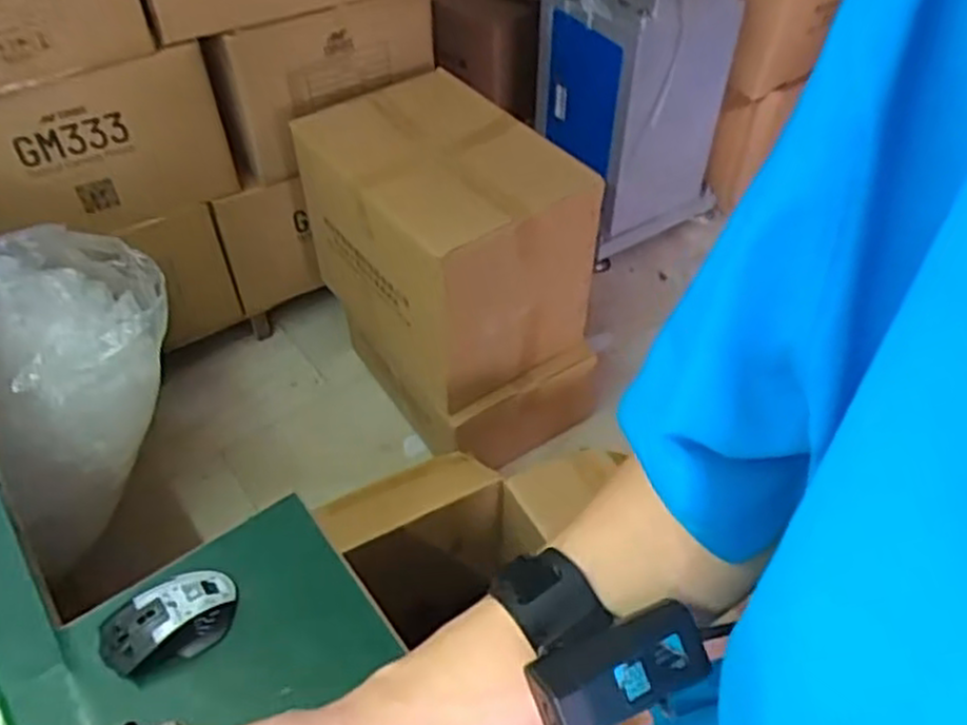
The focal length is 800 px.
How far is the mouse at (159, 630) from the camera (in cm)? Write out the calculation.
Opposite edges: (99, 654), (237, 592)
Real span ≈ 13.5 cm
Span in the image = √((237 − 99)² + (654 − 592)²) = 151 px
Depth = focal length × real span ÷ span in the image = 800 × 13.5 ÷ 151 = 71.5 cm
